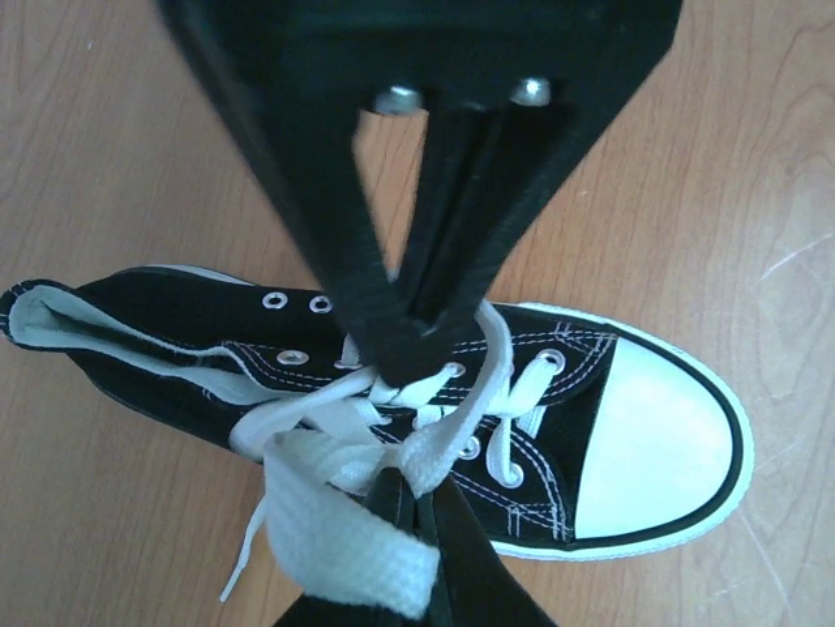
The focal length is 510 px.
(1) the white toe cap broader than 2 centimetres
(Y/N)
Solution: Y
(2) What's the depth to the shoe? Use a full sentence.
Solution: The distance between the camera and the shoe comes out to 16.2 centimetres.
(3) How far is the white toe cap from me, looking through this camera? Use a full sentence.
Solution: The white toe cap is at a depth of 16.1 centimetres.
